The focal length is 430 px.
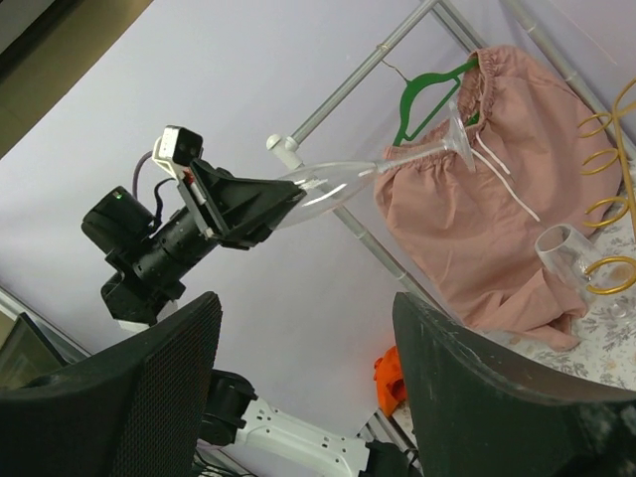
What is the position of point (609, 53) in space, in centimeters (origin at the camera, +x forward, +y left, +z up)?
(73.1, -49.3, 31.3)

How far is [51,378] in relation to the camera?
0.250 ft

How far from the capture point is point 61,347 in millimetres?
800

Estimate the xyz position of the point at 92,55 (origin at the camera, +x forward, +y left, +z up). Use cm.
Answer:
(222.3, 118.0, 96.1)

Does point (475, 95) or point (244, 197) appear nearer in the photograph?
point (244, 197)

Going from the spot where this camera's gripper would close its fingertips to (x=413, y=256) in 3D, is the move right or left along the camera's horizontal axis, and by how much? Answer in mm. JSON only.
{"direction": "right", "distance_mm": 158}

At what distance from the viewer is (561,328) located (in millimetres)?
712

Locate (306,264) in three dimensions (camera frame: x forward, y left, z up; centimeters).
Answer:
(90.4, 2.4, -5.6)

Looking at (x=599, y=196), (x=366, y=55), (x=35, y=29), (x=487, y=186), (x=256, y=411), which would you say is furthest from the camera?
(x=35, y=29)

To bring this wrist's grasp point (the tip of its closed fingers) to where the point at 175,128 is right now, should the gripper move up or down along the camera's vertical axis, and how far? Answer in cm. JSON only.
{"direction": "up", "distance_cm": 14.3}

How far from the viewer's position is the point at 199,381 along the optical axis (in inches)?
4.54

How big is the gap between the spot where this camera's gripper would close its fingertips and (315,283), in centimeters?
76.5

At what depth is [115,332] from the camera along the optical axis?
84.9 centimetres

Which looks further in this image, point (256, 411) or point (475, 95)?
point (475, 95)

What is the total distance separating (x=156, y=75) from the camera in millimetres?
835

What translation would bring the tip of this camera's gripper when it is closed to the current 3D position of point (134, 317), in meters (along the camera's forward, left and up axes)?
(0.362, 0.217, -0.075)

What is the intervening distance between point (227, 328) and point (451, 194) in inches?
20.14

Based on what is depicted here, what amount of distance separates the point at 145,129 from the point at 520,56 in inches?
28.12

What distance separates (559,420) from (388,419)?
944 mm

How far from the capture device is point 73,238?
2.704 ft

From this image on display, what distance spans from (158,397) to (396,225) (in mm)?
629

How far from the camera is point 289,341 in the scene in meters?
0.908

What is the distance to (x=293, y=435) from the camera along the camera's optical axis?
61.9 cm

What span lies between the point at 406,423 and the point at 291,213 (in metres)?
0.610

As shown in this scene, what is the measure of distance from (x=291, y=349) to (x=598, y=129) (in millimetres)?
729

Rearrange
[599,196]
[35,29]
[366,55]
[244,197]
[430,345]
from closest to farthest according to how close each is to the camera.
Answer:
[430,345] < [244,197] < [599,196] < [366,55] < [35,29]

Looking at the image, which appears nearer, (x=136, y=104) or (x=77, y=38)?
(x=136, y=104)
